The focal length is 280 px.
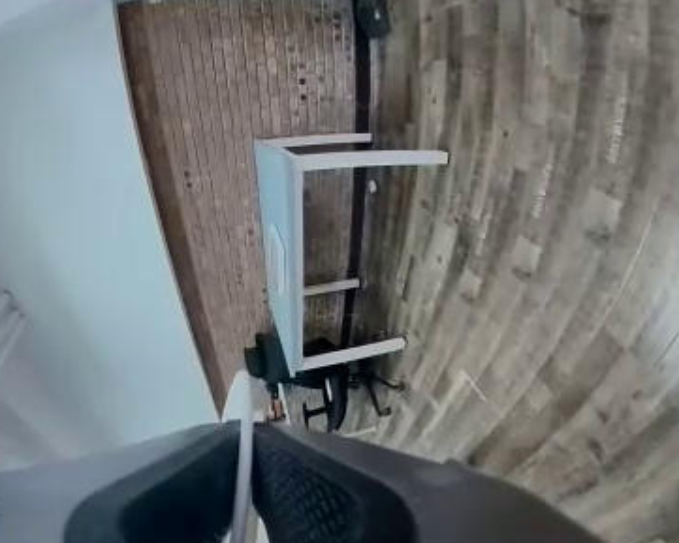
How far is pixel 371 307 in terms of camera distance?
238.6 centimetres

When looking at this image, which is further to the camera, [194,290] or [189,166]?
[194,290]

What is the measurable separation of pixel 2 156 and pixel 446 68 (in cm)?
251.4

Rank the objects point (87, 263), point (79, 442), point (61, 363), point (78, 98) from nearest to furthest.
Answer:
point (78, 98), point (87, 263), point (61, 363), point (79, 442)

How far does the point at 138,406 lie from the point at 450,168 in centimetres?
335.2

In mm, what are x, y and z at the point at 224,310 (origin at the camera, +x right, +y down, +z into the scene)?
(-958, 335, 2248)

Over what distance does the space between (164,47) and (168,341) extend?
2.156 meters

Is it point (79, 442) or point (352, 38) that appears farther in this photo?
point (79, 442)

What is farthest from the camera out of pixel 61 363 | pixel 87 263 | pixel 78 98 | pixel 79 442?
pixel 79 442

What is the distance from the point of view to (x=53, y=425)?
1.712 meters

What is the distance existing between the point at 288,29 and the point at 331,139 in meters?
0.746

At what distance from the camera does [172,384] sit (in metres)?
2.278

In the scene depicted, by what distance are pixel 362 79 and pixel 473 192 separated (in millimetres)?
1113

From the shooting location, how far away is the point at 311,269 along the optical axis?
7.733ft

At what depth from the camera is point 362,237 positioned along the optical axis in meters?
2.372

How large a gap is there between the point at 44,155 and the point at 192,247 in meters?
1.189

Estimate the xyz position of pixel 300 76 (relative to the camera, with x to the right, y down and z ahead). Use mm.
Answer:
(-178, -1230, 1617)

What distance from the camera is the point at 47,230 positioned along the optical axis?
1226 millimetres

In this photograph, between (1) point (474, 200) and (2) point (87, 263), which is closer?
(1) point (474, 200)

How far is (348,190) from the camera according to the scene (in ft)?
6.994

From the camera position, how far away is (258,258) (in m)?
2.124

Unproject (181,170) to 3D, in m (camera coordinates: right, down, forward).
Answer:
(-0.976, -0.685, 1.588)

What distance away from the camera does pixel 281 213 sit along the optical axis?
123.7 centimetres
